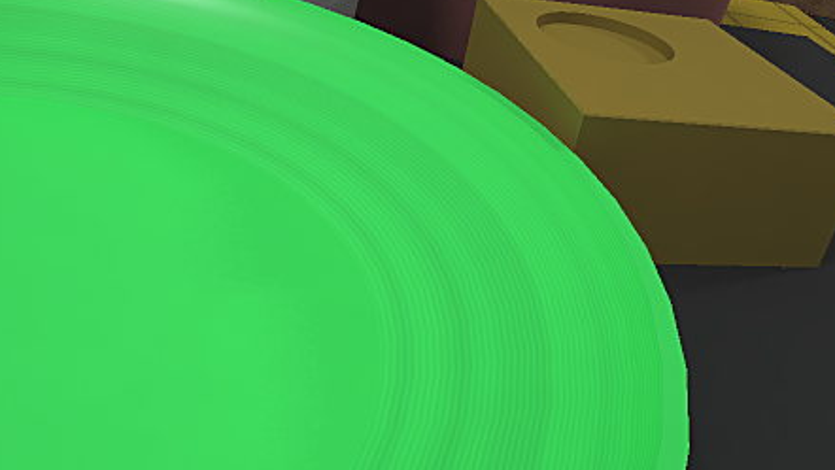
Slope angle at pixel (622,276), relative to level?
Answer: 56 deg
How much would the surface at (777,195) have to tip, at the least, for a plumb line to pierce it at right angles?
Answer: 90 deg
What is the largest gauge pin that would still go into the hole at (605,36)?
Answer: 3.9 centimetres
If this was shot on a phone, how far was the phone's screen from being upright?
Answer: 31 deg
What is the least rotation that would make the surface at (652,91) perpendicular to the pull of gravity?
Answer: 0 deg
